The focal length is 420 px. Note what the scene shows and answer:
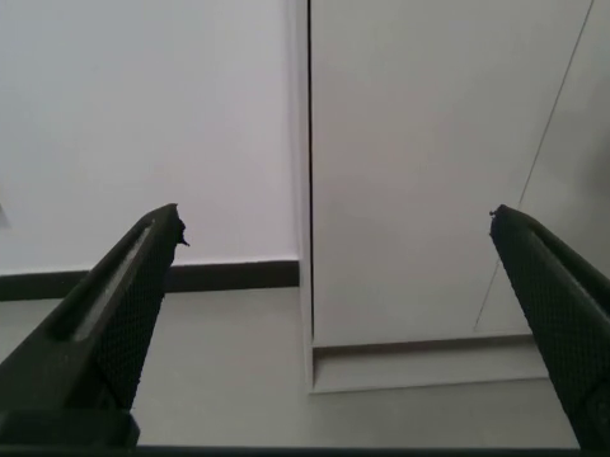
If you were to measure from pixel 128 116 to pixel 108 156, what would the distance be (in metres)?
0.068

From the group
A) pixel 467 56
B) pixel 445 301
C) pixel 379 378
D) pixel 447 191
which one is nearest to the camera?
pixel 467 56

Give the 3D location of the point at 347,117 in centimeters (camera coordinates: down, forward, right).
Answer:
(-8.8, 32.8, 3.3)

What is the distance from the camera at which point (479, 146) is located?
1.166ft

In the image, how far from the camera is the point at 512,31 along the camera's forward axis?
0.303 metres

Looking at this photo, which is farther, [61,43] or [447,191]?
[61,43]

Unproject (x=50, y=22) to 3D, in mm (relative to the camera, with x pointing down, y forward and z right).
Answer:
(-239, 477, -295)

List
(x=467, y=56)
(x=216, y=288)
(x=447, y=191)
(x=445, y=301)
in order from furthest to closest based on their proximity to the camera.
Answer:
1. (x=216, y=288)
2. (x=445, y=301)
3. (x=447, y=191)
4. (x=467, y=56)

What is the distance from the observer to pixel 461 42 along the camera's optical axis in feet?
0.998

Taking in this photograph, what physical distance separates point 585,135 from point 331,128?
0.732 feet

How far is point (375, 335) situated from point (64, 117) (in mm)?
483

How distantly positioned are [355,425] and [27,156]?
1.871ft

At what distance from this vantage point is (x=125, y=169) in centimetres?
58.1

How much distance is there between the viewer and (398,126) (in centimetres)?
33.7

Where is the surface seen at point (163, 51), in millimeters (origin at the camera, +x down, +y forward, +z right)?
(-215, 503, -173)

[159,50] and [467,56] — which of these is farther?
[159,50]

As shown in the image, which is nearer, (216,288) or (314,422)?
(314,422)

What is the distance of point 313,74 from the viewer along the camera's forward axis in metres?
0.305

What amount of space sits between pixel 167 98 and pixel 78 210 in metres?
0.226

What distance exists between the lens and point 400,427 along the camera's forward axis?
53.9 cm

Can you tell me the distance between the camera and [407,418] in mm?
548

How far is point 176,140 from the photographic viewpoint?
564 millimetres

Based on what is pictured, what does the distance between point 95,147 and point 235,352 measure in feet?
1.150
